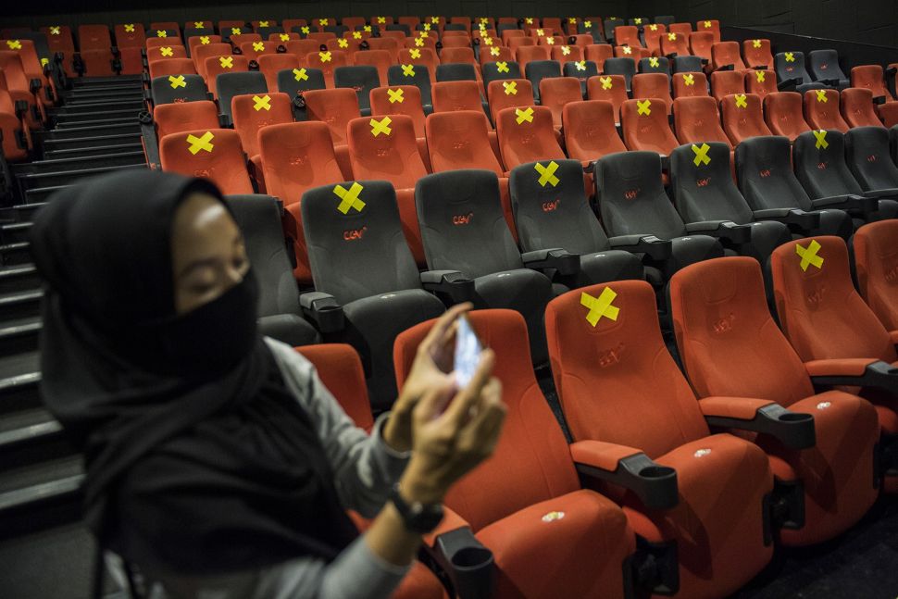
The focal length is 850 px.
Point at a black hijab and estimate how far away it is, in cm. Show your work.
Pixel: (173, 393)
Edge pixels: (68, 191), (262, 566)
Apparent size = √((262 - 68)² + (566 - 191)²) = 422 px
Real size ≈ 49.9 cm
Depth = focal length · real size / apparent size = 850 · 49.9 / 422 = 100.5 cm
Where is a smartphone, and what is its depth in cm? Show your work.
Pixel: (467, 353)
Edge pixels: (463, 388), (467, 318)
Apparent size = √((467 - 463)² + (388 - 318)²) = 70 px
Real size ≈ 8.8 cm
Depth = focal length · real size / apparent size = 850 · 8.8 / 70 = 106.9 cm
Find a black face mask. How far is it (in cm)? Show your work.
Pixel: (202, 335)
Edge pixels: (140, 364), (256, 309)
Apparent size = √((256 - 140)² + (364 - 309)²) = 128 px
Real size ≈ 15.9 cm
Depth = focal length · real size / apparent size = 850 · 15.9 / 128 = 105.6 cm
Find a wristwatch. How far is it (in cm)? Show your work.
Pixel: (417, 513)
Edge pixels: (390, 496), (436, 525)
Apparent size = √((436 - 390)² + (525 - 496)²) = 54 px
Real size ≈ 6.5 cm
Depth = focal length · real size / apparent size = 850 · 6.5 / 54 = 102.3 cm
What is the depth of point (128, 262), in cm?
97.9
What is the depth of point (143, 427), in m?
0.98
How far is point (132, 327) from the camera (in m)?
1.01
